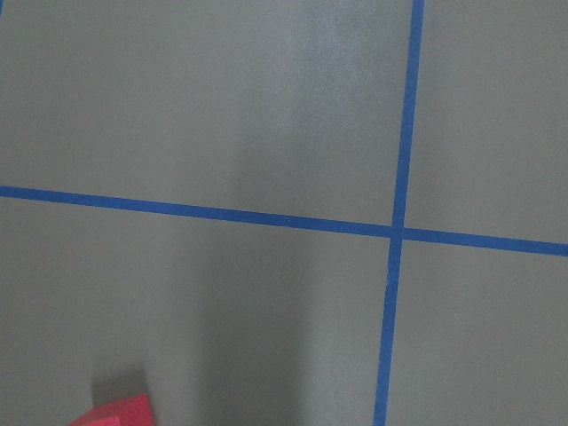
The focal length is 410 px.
Query: In the actual world, pixel column 542, row 224 is how far from pixel column 488, row 356?
Result: 11.9 cm
Query: distance camera pixel column 191, row 382
Result: 35.6 cm
Query: If I'm looking through this camera, how far away is pixel column 532, row 307?
Result: 33.9 cm
Query: distance from camera to pixel column 178, row 138?
Result: 37.3 cm
